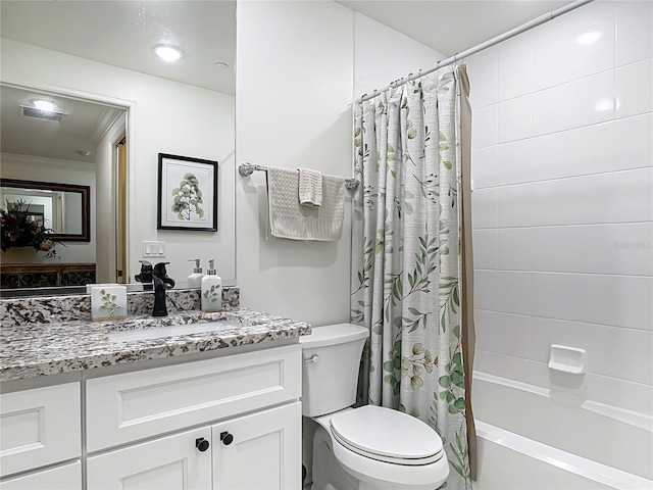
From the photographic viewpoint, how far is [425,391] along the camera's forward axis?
1759mm

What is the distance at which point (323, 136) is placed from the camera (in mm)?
2076

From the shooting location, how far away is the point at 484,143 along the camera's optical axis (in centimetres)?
256

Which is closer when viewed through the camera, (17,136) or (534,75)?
(17,136)

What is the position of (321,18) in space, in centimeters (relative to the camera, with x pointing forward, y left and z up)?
(208, 2, 118)

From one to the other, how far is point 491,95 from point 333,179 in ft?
4.26

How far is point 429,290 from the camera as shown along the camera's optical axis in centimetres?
177

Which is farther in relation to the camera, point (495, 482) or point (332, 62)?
point (332, 62)

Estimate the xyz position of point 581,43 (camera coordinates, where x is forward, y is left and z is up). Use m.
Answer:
(2.12, -1.35, 1.07)

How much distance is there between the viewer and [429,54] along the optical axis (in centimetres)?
262

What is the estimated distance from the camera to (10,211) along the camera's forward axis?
4.32ft

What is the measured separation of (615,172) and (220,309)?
200 cm

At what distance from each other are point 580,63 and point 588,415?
1.80m

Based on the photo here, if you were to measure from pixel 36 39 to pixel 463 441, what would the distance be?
2.16 meters

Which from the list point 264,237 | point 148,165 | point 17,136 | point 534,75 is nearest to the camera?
point 17,136

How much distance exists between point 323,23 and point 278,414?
1883 millimetres

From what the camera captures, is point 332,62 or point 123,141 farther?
point 332,62

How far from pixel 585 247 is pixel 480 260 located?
23.0 inches

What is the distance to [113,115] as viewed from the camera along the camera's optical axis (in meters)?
1.49

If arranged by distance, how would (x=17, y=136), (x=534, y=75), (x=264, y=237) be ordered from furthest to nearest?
1. (x=534, y=75)
2. (x=264, y=237)
3. (x=17, y=136)

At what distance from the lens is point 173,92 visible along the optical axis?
5.33ft

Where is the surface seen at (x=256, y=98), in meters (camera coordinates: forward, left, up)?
(1.82, 0.32, 0.67)

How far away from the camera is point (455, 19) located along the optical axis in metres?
2.28
